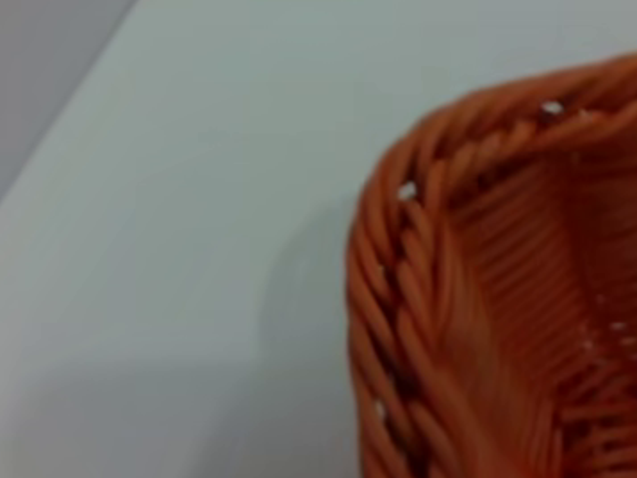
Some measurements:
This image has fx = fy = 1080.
3D dist the spot at (59, 218) to the spot at (322, 418)	9.9 cm
the spot at (161, 132) depth (from camera)	32.2 cm
distance camera to the spot at (107, 275)	30.7 cm
